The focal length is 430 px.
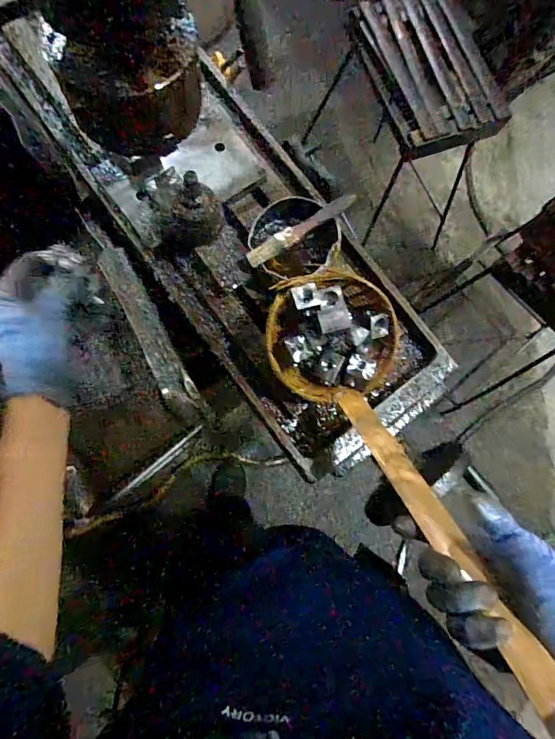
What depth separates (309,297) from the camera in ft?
1.467

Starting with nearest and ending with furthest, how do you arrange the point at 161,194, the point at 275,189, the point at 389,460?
the point at 389,460 < the point at 161,194 < the point at 275,189

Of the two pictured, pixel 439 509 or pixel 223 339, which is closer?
pixel 439 509

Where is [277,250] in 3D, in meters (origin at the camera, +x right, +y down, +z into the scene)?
(0.000, -0.134, 0.479)

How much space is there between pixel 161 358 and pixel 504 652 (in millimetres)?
398

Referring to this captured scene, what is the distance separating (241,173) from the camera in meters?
0.542

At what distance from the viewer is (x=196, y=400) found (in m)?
0.493

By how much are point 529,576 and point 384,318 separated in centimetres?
26.7

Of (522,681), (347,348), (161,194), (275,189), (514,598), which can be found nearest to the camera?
(522,681)

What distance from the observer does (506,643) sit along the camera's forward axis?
0.275m

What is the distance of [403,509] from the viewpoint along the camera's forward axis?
35.9cm

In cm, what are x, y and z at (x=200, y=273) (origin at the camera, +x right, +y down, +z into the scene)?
(-9.5, -11.9, 52.9)

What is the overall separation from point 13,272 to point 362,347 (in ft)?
1.099

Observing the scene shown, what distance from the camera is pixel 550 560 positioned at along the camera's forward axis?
282 millimetres

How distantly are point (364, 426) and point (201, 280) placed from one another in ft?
0.880

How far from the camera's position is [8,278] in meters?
0.367

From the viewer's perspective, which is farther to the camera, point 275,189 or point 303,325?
point 275,189

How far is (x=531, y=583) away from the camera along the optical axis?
281 millimetres

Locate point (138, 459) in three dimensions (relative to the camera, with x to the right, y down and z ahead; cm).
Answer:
(-13.8, 9.0, 42.2)

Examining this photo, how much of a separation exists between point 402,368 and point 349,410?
16.4 centimetres

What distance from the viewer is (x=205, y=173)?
53.3 cm

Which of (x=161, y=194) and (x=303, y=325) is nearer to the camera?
(x=303, y=325)

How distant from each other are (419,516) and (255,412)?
0.227m
